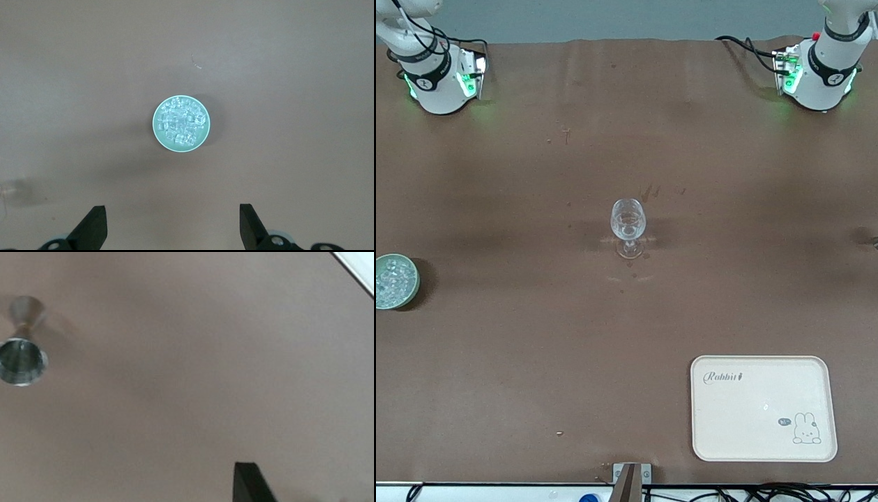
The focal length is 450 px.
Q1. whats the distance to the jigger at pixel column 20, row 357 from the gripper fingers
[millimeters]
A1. Approximately 252 millimetres.

